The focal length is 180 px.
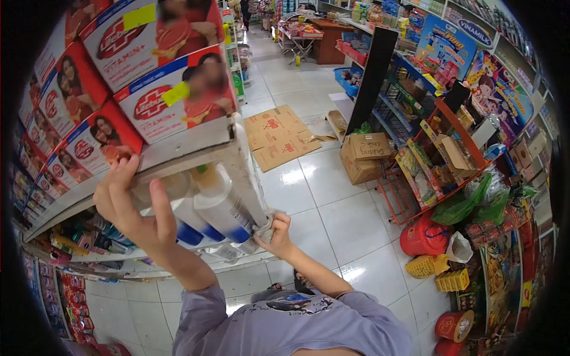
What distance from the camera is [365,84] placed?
40.61 inches

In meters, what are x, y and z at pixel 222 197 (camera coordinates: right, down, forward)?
(-0.088, 0.022, 0.233)

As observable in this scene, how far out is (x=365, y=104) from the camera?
1200 mm

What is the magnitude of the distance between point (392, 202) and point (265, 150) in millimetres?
1231

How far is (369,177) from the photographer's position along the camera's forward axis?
1.420 metres

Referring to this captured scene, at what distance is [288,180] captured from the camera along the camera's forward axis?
153.1cm

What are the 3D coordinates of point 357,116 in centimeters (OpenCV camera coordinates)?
(54.9, -50.4, 129.0)

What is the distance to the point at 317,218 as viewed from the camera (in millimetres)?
1359

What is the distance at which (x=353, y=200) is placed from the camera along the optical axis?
1.439 metres

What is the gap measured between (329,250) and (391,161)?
3.006ft

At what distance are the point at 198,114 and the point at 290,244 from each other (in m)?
0.331

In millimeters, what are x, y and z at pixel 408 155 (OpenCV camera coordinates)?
(837, -179, 1055)

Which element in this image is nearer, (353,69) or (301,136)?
(353,69)

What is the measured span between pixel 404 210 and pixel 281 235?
1.425 m

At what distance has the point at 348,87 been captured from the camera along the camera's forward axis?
1178 millimetres

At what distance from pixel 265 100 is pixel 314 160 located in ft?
3.289

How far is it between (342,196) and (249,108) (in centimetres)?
141.9

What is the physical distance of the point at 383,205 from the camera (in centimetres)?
137.8

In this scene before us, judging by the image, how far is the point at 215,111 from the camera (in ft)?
0.425
